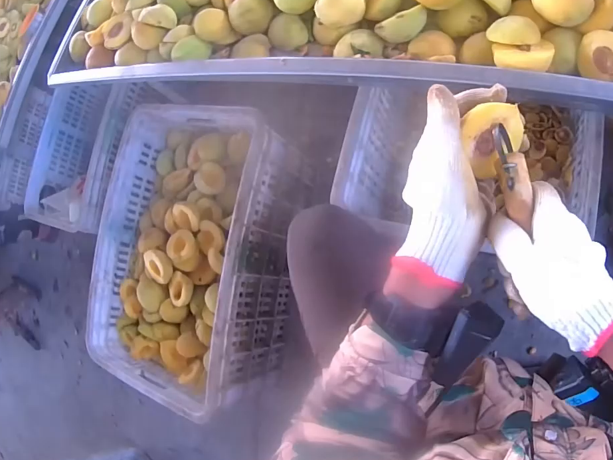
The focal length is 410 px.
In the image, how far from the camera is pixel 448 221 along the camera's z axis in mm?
261

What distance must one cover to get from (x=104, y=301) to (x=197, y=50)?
1.733ft

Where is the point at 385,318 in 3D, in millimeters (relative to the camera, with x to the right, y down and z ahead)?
(55, 65, 292)

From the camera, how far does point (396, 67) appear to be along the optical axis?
376mm

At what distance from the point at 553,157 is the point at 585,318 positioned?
17.84 inches

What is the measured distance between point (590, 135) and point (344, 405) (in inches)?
17.99

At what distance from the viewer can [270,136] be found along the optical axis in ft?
2.177

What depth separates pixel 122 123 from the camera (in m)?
0.852

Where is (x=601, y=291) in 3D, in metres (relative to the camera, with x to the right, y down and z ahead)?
(0.182, 0.045, 0.208)

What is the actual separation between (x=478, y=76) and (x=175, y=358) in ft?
2.251

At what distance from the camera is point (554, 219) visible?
240 millimetres

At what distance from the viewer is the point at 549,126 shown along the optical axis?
0.600 m

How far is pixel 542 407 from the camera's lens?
12.82 inches

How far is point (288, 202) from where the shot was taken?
79.4 cm

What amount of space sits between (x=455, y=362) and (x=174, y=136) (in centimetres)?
75.4

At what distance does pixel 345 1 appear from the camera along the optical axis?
15.75 inches

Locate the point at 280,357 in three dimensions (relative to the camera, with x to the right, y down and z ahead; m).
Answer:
(-0.066, 0.265, 0.835)

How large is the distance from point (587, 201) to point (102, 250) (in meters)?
0.833
